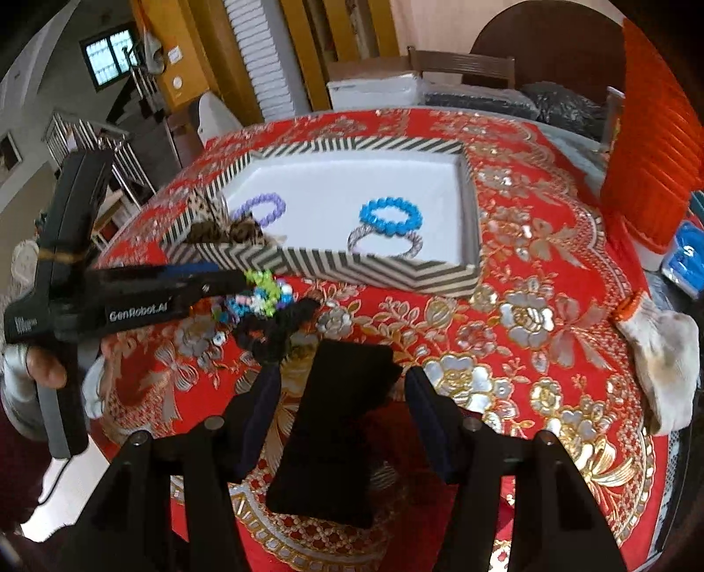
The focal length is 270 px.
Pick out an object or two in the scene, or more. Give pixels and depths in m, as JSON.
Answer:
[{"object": "black velvet pouch", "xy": [335, 423], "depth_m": 0.127}, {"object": "red embroidered cloth", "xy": [528, 308], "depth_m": 0.170}]

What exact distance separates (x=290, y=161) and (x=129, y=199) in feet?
8.15

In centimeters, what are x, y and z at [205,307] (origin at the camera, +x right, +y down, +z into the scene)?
(-12.8, 0.6, 23.5)

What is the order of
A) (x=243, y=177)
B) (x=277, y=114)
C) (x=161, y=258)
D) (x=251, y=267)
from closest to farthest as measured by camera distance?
(x=251, y=267), (x=161, y=258), (x=243, y=177), (x=277, y=114)

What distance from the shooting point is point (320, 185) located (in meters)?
0.32

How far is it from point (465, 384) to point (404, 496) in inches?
3.09

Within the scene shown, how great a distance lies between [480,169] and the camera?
0.964 ft

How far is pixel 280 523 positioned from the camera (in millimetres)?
118

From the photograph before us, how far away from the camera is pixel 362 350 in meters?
0.16

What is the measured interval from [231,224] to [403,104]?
627mm

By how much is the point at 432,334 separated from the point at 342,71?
3.718ft

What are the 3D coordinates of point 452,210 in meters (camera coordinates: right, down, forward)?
(0.114, -0.092, 0.246)

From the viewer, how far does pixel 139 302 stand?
10.9 centimetres

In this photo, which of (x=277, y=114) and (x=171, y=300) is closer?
(x=171, y=300)

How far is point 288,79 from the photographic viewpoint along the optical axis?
3.023ft

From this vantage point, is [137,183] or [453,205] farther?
[137,183]

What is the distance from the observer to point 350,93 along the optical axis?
602mm

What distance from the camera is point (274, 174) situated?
0.37 meters
